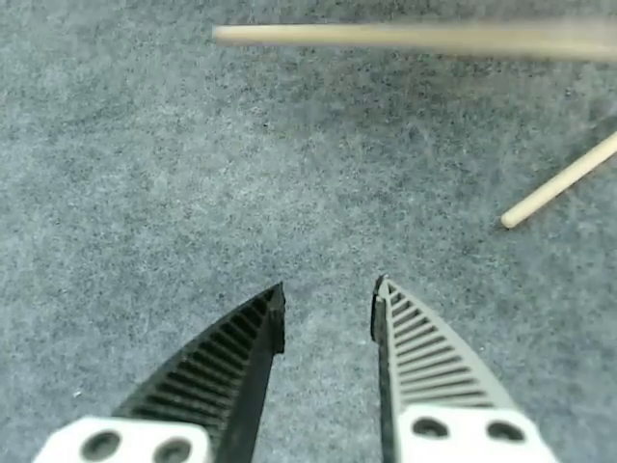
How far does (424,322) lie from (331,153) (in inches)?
3.46

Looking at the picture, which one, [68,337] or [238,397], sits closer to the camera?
[238,397]

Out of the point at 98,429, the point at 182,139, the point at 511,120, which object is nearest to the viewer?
the point at 98,429

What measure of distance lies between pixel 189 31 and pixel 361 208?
11.4cm

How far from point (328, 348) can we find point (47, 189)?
0.144 meters

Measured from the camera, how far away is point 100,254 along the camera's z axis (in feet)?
0.612

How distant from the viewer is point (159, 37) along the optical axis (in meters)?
0.200

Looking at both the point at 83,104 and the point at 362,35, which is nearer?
the point at 362,35

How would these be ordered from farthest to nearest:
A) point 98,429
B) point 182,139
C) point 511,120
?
1. point 182,139
2. point 511,120
3. point 98,429

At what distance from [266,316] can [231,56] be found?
4.96 inches

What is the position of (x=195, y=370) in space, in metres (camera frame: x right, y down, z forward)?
(-0.024, 0.030, 0.094)

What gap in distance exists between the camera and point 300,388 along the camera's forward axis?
161 millimetres

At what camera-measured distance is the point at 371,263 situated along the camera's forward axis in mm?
165

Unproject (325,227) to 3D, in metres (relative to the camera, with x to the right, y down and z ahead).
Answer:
(0.007, -0.002, 0.171)

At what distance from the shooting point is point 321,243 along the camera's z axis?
17.0 cm

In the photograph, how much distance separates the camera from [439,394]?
0.280 ft

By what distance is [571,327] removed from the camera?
14.9cm

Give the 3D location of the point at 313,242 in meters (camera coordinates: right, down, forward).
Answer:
(0.002, 0.004, 0.170)

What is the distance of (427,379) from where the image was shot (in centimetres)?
8.9

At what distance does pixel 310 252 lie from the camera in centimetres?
17.0

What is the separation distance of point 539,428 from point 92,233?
0.187 m

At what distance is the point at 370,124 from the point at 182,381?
0.123m

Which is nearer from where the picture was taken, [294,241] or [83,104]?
[294,241]
